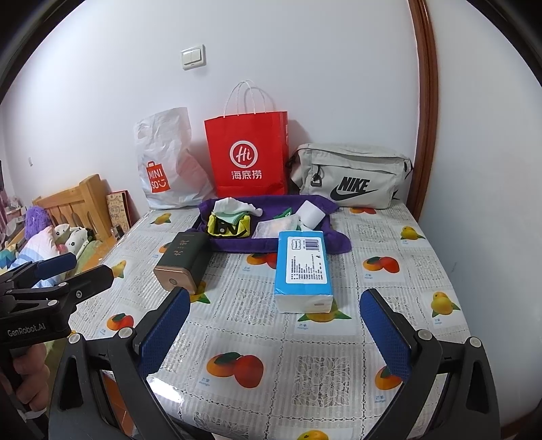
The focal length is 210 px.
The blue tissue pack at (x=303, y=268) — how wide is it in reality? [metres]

Roughly 0.087 metres.

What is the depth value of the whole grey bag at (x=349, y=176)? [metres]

It's roughly 0.552 metres from the lens.

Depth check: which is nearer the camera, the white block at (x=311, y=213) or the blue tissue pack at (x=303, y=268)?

The blue tissue pack is nearer.

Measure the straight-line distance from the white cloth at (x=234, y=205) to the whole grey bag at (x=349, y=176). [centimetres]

Looks like 32.6 centimetres.

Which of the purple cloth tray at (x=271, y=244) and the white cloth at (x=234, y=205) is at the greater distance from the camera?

The white cloth is the more distant one.

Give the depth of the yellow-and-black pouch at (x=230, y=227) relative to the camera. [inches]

19.7 inches from the camera.

